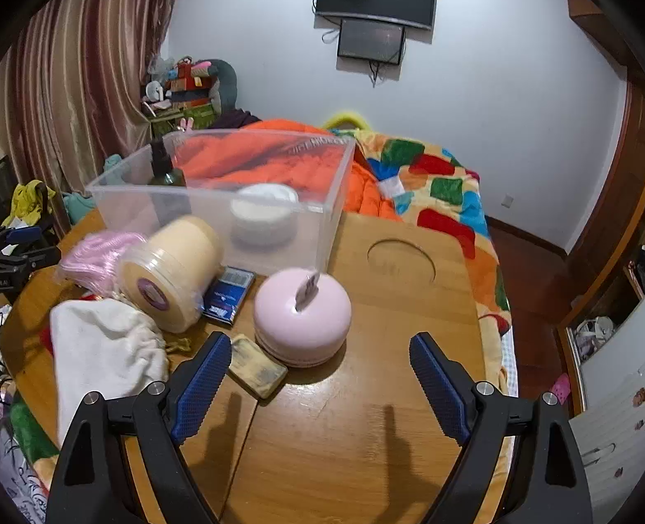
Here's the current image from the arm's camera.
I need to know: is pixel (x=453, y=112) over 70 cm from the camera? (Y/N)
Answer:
Y
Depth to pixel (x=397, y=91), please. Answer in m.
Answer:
1.35 m
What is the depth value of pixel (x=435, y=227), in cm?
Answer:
55 cm
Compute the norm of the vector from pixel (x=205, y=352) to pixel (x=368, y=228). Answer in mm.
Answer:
218 mm
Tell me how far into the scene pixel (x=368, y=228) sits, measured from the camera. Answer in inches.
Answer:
11 in
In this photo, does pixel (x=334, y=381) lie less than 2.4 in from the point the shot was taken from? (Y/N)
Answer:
N
